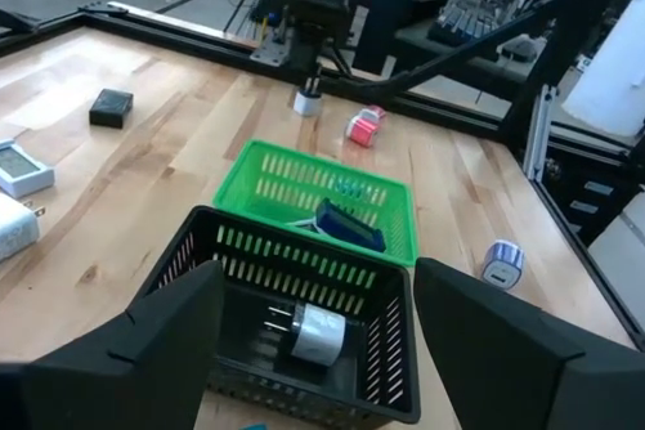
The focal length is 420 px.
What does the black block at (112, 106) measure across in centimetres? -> 3.7 cm.
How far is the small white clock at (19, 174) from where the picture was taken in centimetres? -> 33.3 cm.
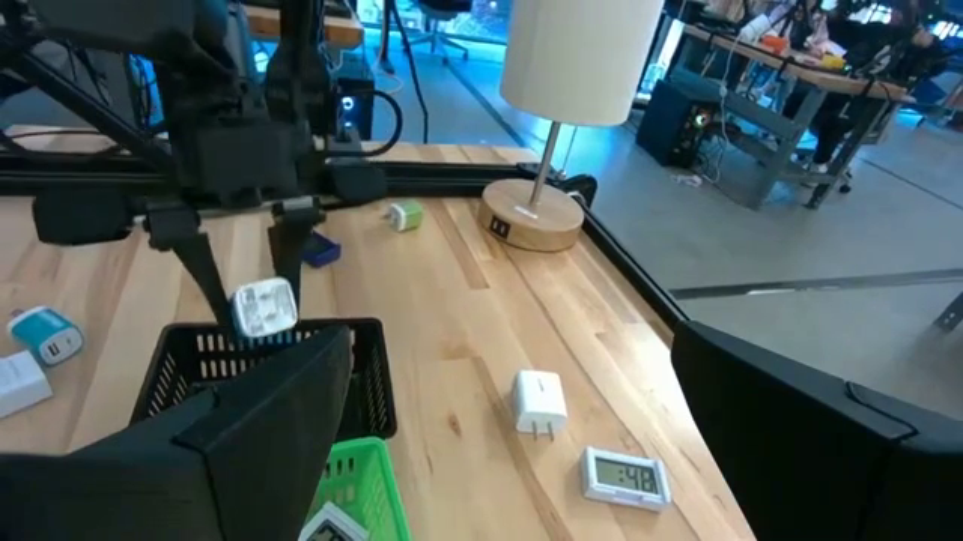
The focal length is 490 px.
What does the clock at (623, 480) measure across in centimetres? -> 3.6 cm.
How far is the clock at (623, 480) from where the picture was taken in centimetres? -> 36.3 cm.
